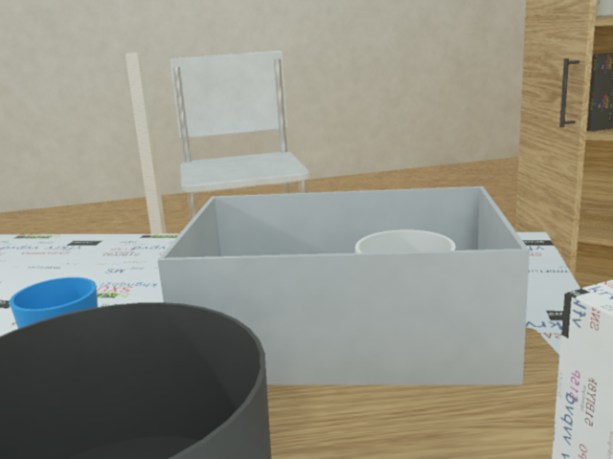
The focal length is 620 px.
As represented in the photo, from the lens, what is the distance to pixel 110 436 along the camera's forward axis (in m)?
0.47

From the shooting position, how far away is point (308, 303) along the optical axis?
1.707ft

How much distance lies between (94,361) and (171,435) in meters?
0.08

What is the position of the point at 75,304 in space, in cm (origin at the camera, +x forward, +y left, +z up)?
(47.4, 17.7, -5.8)

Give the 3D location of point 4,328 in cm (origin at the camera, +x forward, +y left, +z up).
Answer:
(69.1, 33.8, -11.1)

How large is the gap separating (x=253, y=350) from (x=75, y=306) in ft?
0.55

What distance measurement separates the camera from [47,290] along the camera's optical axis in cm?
52.0

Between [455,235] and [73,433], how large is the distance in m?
0.44

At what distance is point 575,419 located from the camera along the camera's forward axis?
0.23 m

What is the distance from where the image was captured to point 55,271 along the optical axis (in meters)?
0.85

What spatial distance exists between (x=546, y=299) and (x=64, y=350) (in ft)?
1.62

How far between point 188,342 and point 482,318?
0.24 m

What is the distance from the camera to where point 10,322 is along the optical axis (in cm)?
70.4

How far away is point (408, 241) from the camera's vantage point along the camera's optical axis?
2.026 feet

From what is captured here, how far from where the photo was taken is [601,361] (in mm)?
214

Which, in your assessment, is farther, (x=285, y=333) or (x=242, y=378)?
(x=285, y=333)

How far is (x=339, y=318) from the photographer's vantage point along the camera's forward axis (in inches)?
20.56

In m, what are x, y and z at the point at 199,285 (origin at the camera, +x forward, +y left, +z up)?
(0.524, 0.090, -0.047)

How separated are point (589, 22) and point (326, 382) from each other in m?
1.20
